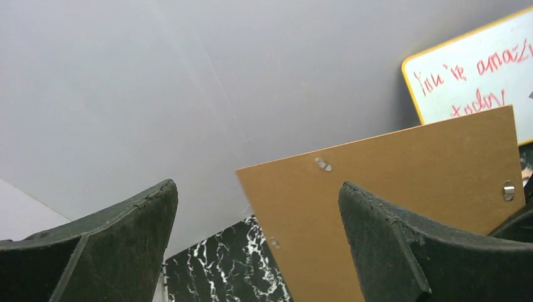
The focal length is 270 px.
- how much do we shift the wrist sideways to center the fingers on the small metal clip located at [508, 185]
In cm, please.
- 24.6 cm to the right, approximately.
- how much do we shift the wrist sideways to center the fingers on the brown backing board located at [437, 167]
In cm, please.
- 18.5 cm to the right, approximately.
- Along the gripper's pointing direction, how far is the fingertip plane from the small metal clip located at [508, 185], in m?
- Looks like 0.063 m.
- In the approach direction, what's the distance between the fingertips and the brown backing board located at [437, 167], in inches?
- That'd be 3.4 in.
